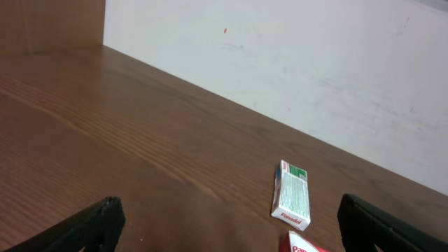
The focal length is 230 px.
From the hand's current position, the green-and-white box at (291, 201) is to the right.
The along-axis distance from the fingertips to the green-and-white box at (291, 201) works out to 17.3 cm.
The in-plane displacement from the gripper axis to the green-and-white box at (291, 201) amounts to 9.5 cm to the right and 16.7 cm down.
